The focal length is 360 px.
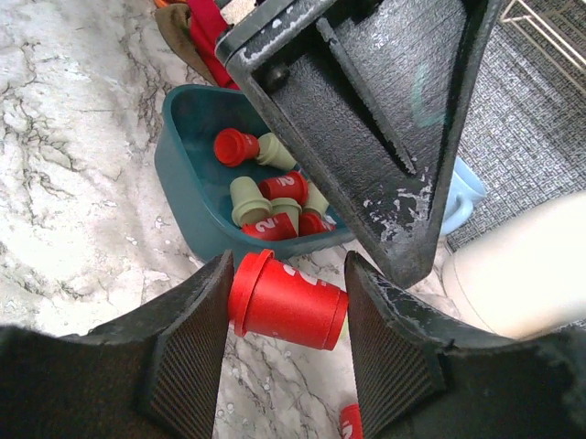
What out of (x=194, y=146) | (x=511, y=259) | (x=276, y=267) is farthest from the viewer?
(x=511, y=259)

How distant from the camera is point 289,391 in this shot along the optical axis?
271mm

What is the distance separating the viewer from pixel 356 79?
0.279 ft

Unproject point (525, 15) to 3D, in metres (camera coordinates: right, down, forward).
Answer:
(0.282, -0.254, 0.436)

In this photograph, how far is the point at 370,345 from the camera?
10.0 centimetres

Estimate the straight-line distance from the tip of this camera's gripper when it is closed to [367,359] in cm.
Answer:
5.7

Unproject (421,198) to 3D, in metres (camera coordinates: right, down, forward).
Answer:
(0.035, -0.007, 0.100)

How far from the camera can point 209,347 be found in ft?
0.341

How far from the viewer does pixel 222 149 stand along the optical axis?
0.347 metres

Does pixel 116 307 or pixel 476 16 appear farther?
pixel 116 307

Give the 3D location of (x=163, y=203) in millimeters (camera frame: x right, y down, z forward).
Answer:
(-110, -15, 299)

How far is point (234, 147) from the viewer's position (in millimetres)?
341

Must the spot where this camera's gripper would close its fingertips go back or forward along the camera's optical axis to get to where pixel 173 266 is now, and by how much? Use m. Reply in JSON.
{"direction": "forward", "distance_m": 0.124}

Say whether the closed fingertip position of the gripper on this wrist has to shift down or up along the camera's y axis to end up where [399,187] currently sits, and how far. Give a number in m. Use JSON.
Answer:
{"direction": "up", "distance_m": 0.027}

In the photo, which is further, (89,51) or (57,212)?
(89,51)

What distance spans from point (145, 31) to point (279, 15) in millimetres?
426

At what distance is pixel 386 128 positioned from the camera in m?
0.091

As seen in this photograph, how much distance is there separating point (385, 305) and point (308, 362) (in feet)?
0.737

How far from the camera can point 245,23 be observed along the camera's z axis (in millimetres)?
78

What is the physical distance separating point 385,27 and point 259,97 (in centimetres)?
3.4

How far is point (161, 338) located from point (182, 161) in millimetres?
197

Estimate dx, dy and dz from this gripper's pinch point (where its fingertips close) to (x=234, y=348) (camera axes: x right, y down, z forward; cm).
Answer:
(-3.9, 7.6, 11.7)

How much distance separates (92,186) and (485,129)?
53.6 cm

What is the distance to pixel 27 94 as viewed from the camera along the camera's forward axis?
28.6 centimetres

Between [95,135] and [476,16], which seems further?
[95,135]

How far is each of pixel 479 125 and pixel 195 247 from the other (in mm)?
485

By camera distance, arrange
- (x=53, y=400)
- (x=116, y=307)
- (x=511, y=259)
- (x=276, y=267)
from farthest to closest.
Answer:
(x=511, y=259), (x=116, y=307), (x=276, y=267), (x=53, y=400)
